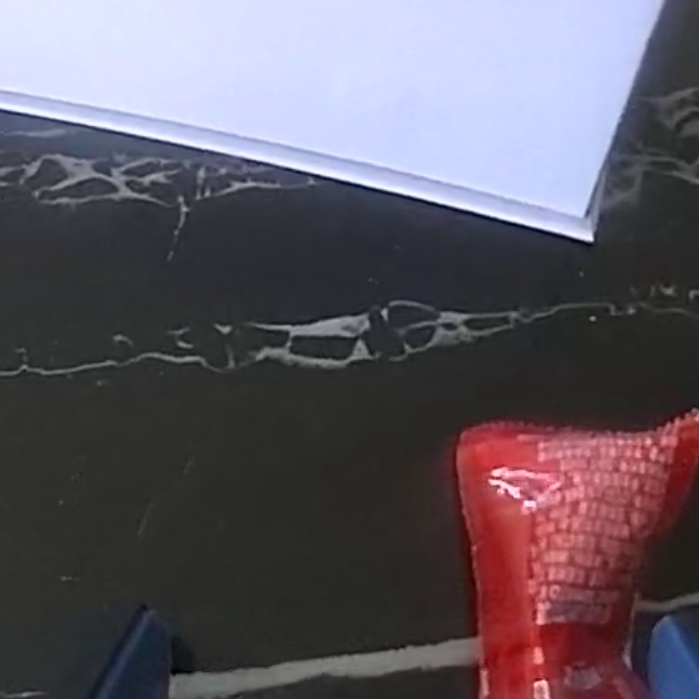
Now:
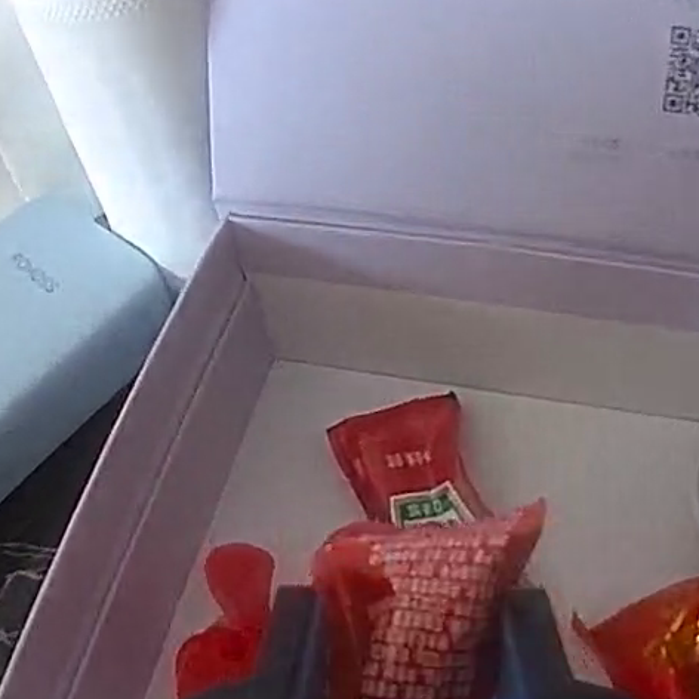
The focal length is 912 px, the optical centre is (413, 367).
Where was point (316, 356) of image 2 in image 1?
out of view
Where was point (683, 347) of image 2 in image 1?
out of view
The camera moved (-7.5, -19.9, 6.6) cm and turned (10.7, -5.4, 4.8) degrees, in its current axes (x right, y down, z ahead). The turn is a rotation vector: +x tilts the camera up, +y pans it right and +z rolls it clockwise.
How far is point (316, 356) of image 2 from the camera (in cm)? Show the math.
Same point in image 1: out of view, so can't triangulate
Depth by eye ≈ 25.2 cm
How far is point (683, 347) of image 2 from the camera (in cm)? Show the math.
Same point in image 1: out of view, so can't triangulate
Depth by eye ≈ 21.5 cm
